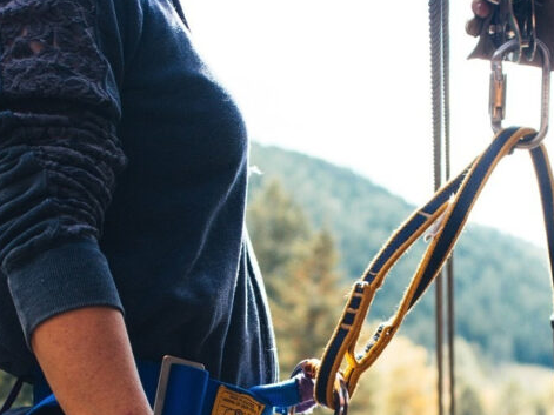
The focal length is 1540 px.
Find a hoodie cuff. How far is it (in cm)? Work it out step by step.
Pixel: (62, 283)
Edges: (13, 299), (107, 268)
Size in the image = √((107 - 13)² + (299 - 268)²) = 99 px
Physical size ≈ 8.0 cm
Depth = focal length · physical size / size in the image = 1540 · 8.0 / 99 = 124.4 cm
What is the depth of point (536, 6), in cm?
174.0
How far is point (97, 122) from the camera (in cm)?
126.0
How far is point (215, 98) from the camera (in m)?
1.367
